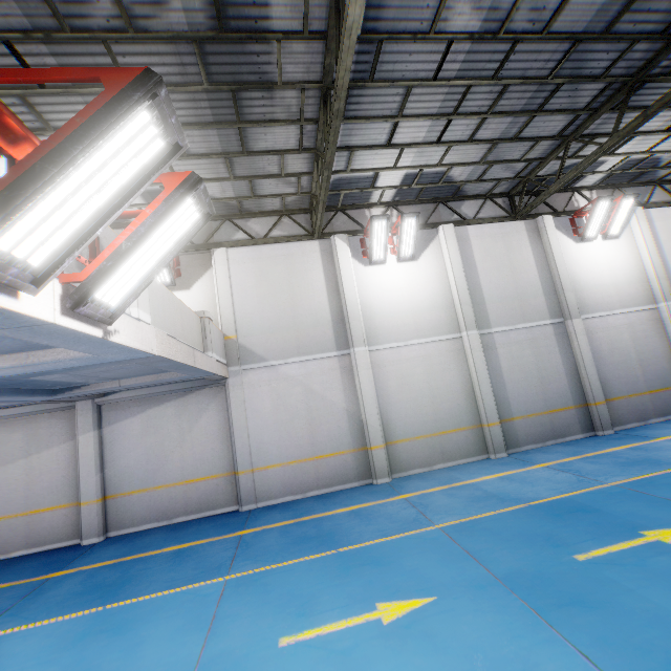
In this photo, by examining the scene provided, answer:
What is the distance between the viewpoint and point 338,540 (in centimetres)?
669

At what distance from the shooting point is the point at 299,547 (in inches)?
262

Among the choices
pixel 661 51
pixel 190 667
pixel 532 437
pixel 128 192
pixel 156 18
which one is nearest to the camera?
pixel 128 192

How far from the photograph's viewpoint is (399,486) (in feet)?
30.8

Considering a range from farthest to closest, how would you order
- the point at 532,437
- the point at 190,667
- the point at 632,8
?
the point at 532,437 → the point at 632,8 → the point at 190,667

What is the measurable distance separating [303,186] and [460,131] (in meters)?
4.63

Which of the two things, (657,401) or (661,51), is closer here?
(661,51)

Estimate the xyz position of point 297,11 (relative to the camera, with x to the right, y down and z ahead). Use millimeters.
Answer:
(-638, -5410, 5594)

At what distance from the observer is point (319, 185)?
925cm

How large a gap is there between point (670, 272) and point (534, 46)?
11369mm

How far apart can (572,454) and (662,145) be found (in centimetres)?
1081

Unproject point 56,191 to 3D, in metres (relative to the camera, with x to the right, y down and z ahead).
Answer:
(-1.71, -0.88, 2.05)

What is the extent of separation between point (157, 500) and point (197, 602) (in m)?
5.09

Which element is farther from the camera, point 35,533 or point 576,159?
point 576,159

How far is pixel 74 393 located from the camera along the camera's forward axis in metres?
7.64

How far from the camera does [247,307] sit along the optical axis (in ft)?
34.9

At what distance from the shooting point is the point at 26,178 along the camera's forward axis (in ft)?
6.21

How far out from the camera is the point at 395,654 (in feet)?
12.0

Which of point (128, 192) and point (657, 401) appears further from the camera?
point (657, 401)

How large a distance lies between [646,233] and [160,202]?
17049mm

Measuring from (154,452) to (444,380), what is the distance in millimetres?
9126

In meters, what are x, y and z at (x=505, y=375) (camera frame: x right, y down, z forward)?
(5.78, 1.37, 11.38)

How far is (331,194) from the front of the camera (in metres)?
11.0
